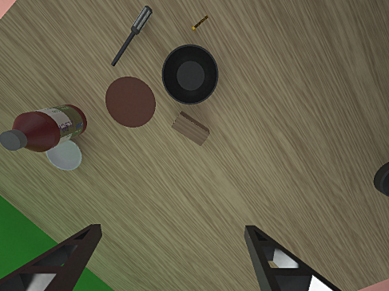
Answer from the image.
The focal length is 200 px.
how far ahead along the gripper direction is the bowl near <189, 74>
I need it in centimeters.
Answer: 32.7cm
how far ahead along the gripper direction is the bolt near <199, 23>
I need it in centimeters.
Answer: 32.3cm
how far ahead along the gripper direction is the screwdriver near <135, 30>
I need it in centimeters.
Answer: 31.6cm
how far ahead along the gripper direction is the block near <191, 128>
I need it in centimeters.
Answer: 29.3cm
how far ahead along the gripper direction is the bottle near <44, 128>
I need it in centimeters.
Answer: 22.8cm
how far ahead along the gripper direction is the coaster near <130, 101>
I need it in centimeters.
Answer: 33.1cm
